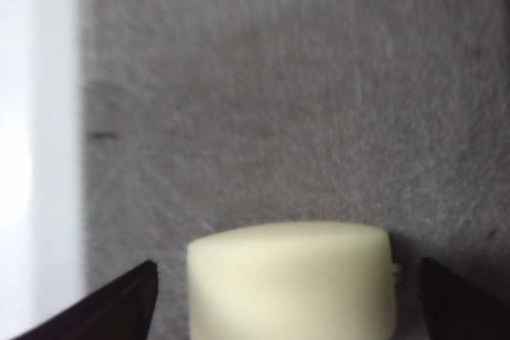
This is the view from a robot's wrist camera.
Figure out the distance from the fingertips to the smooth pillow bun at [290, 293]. 0.9cm
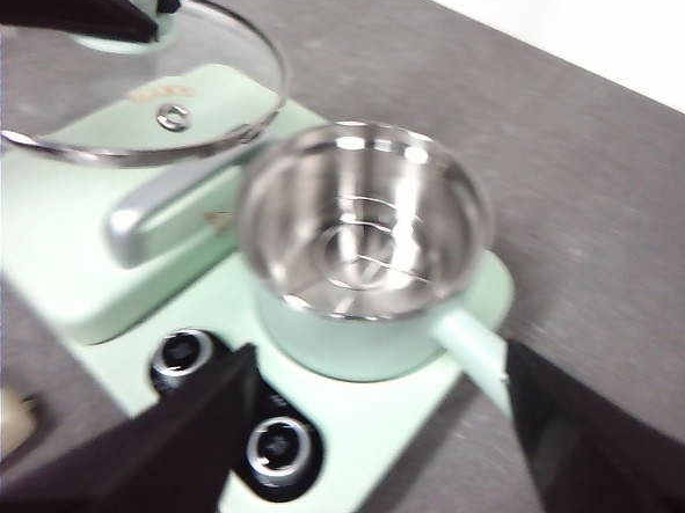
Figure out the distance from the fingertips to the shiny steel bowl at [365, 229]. 25.9cm
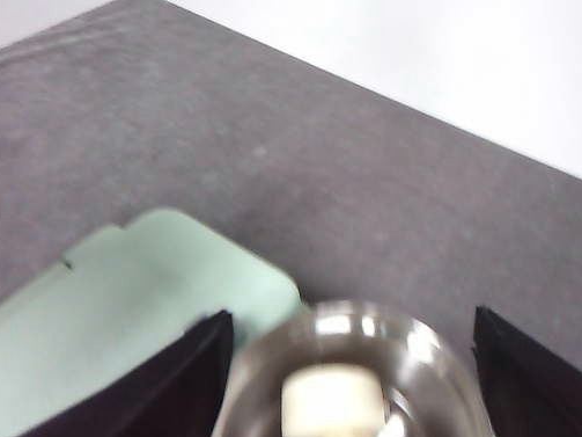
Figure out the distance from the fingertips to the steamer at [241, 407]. 20.7cm
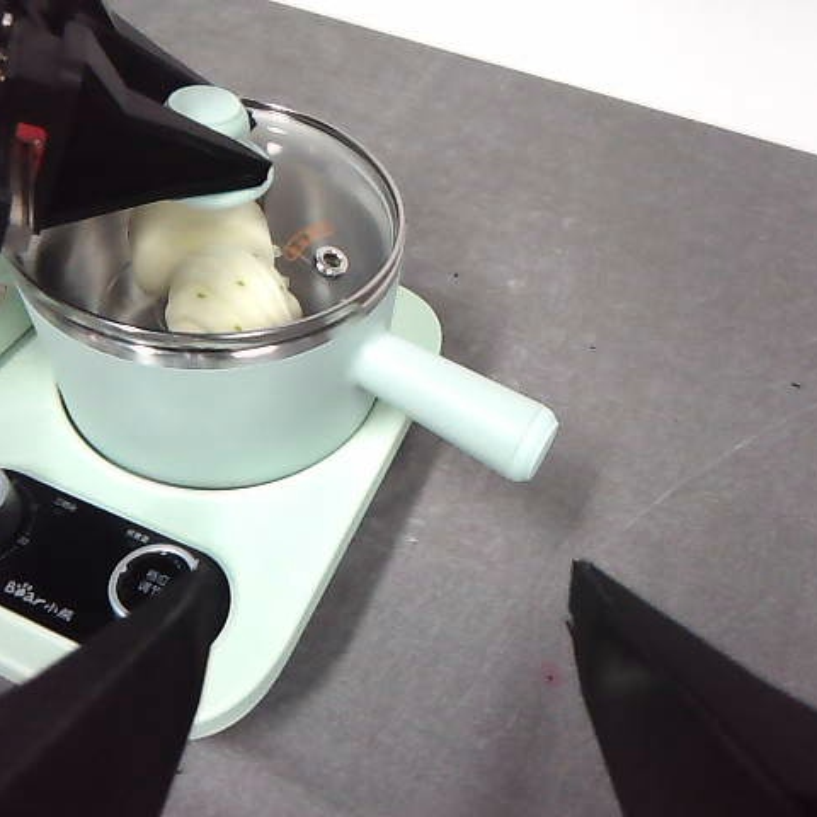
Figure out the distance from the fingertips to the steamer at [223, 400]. 18.0cm
